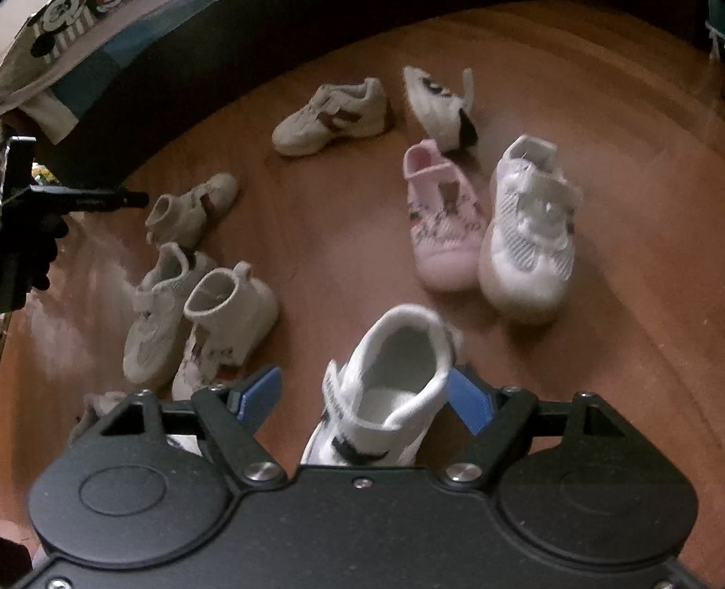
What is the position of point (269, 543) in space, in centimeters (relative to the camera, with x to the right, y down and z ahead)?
(-1.4, 3.8, 4.0)

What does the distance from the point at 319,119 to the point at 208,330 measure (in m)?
0.288

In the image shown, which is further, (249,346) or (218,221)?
(218,221)

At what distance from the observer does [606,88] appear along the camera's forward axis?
36.4cm

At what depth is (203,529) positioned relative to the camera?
40 millimetres

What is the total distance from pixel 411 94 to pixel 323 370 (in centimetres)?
29.2

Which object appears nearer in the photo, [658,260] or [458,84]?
[658,260]

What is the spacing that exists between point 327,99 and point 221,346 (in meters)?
0.314

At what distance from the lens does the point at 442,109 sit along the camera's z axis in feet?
1.008

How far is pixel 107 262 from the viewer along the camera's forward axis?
1.523 ft

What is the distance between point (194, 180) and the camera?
49.0 cm

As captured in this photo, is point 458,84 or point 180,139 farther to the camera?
point 180,139

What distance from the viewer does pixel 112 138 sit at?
53.9 cm

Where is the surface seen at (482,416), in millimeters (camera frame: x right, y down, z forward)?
(35, 36, 91)

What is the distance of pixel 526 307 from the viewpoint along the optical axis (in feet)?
0.666

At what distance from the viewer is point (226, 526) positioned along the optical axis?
43 millimetres

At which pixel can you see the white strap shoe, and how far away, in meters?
[390, 377], 0.195 meters

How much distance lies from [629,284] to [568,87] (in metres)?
0.359
